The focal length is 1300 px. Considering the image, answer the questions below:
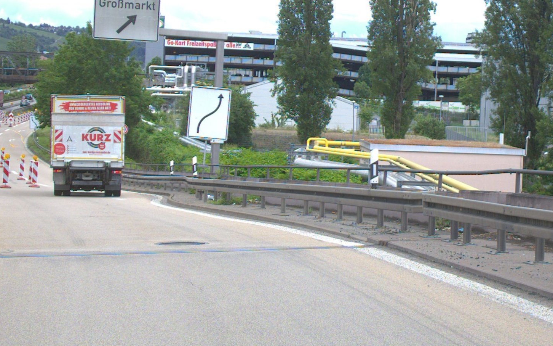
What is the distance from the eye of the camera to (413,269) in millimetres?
15391

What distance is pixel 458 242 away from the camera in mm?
18100

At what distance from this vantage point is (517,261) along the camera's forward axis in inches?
612

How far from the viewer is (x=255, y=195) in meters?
32.9

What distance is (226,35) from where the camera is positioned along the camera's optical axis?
55611 millimetres

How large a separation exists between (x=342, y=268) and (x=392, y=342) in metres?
5.62

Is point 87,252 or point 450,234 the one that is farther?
point 450,234

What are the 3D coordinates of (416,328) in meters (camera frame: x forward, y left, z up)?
(10.57, -1.14, -1.25)

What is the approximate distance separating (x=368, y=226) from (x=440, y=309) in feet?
35.7

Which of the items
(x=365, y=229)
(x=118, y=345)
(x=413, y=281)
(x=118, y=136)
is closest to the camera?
(x=118, y=345)

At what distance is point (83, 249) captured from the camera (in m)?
18.8

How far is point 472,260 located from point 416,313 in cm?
439

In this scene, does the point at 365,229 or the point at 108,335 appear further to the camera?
the point at 365,229

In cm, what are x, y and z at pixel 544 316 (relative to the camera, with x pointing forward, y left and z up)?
(1122, -231, -122)

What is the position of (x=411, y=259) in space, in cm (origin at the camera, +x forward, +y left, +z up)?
(1664, -172, -109)

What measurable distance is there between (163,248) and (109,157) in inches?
1059

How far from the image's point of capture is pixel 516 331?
10.4 metres

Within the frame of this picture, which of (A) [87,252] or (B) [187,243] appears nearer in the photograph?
(A) [87,252]

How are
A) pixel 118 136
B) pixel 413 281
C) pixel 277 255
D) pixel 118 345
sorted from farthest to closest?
pixel 118 136, pixel 277 255, pixel 413 281, pixel 118 345

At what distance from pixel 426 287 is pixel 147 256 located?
493cm

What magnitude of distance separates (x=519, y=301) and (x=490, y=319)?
130cm

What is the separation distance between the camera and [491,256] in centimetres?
1617

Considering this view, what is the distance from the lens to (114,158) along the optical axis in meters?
45.2
